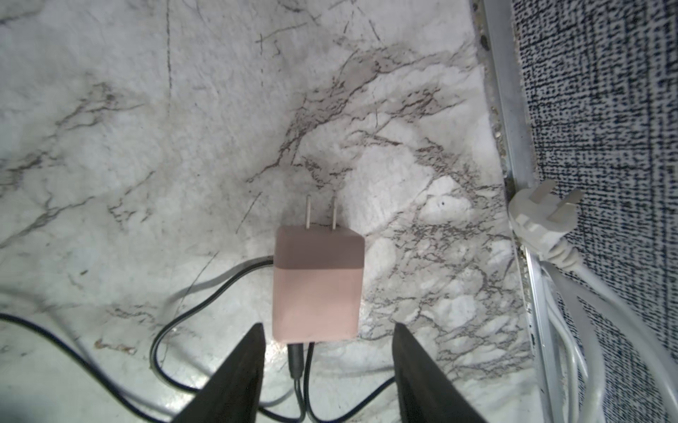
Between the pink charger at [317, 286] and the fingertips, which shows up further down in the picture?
the fingertips
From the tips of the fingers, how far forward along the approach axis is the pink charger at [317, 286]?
16 millimeters
